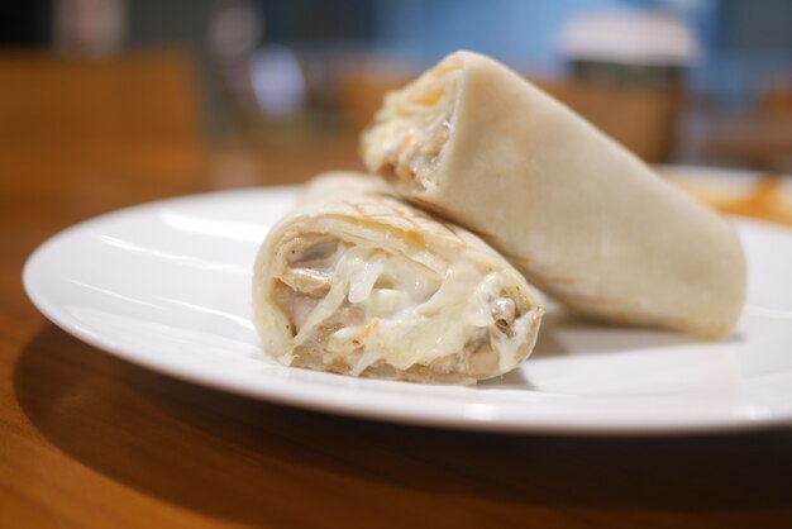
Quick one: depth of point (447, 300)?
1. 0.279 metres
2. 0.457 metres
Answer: 1
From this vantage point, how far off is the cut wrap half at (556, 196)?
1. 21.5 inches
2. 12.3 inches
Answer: 2
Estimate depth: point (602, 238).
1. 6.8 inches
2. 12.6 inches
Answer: 2
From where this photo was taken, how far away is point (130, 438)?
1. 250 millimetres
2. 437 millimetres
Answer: 1
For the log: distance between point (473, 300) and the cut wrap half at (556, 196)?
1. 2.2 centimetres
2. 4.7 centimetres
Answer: 2
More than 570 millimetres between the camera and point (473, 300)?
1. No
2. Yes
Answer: 1
